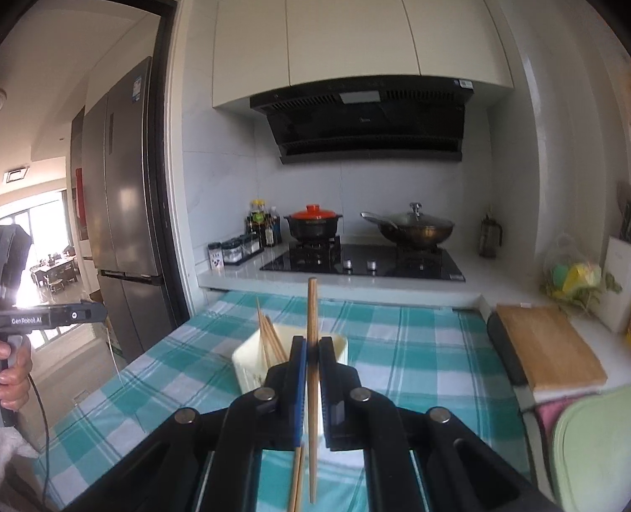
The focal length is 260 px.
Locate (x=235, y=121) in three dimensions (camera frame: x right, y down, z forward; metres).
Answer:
(-0.402, -0.692, 1.138)

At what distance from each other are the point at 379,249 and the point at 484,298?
0.593 meters

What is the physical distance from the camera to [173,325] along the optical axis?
3.367ft

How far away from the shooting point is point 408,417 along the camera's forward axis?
63 millimetres

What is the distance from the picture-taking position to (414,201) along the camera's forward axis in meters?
1.185

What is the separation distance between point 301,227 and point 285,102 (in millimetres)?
539

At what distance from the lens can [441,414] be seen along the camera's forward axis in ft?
0.189

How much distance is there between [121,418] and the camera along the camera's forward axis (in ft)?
1.039

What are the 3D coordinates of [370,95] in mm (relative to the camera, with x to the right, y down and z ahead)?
(217, -640, 861)

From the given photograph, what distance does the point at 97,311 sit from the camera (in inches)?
7.42

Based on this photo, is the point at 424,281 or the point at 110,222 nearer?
the point at 424,281

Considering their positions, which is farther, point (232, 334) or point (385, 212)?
point (385, 212)

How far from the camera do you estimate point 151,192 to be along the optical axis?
2.777 feet

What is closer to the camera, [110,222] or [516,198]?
[516,198]

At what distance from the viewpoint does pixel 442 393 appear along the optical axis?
390mm

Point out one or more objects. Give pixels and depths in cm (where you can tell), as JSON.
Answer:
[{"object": "wok", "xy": [416, 231], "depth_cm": 85.2}, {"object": "red-lidded pot", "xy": [313, 224], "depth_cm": 102.8}, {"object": "wooden chopstick", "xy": [312, 321]}]

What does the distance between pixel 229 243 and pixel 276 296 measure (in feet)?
1.191

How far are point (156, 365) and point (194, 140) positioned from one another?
84.8 cm
